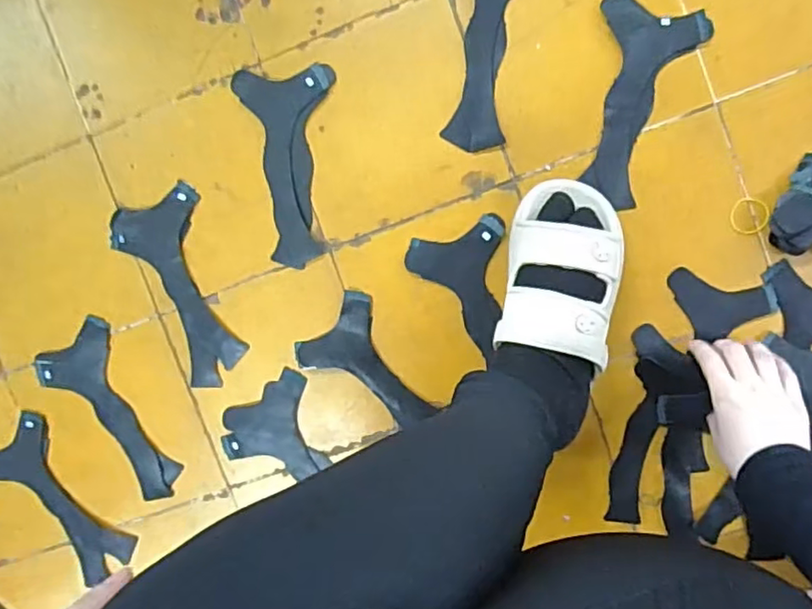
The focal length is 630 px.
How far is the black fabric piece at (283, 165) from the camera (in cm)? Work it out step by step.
Edges: (282, 78), (299, 267)
Actual span ≈ 19.0 cm
Apparent span = √((299 - 282)² + (267 - 78)²) = 190 px
Depth = focal length × actual span / apparent span = 630 × 19.0 / 190 = 63.0 cm
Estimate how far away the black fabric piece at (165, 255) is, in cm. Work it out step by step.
Edges: (140, 208), (220, 386)
Actual span ≈ 20.2 cm
Apparent span = √((220 - 140)² + (386 - 208)²) = 195 px
Depth = focal length × actual span / apparent span = 630 × 20.2 / 195 = 65.3 cm
